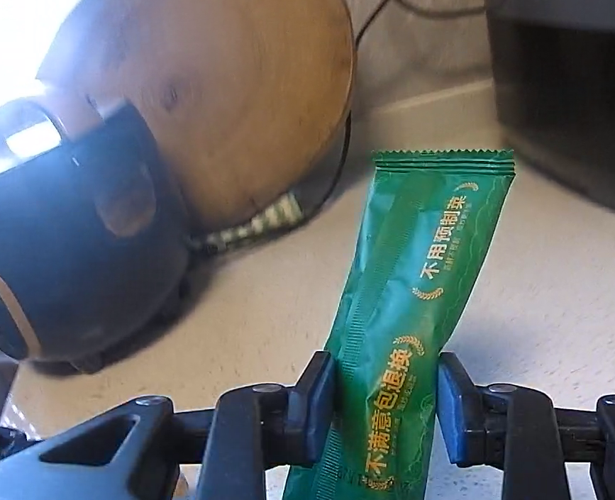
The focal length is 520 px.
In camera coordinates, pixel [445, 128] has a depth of 663 mm.
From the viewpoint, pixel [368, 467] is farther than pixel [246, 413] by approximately 32 mm.
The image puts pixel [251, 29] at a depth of 501 mm.
